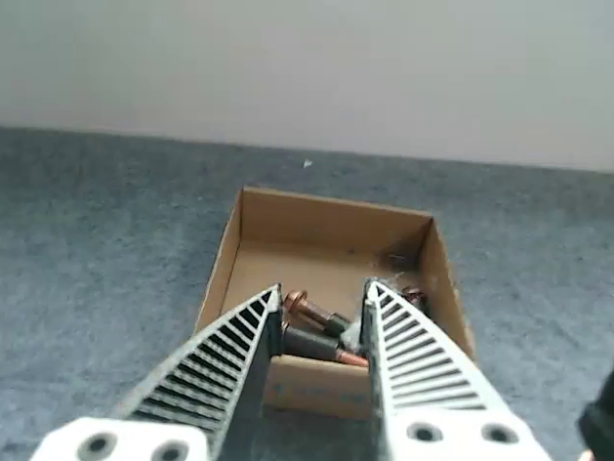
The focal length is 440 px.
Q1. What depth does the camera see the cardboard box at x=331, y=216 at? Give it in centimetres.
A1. 34.7

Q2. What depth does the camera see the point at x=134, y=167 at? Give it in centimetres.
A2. 43.2

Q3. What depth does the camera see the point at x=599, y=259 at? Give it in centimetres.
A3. 40.1

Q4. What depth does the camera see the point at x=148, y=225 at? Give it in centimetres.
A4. 37.1

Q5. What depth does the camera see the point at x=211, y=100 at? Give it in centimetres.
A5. 45.6

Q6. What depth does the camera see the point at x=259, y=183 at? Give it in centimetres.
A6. 43.4

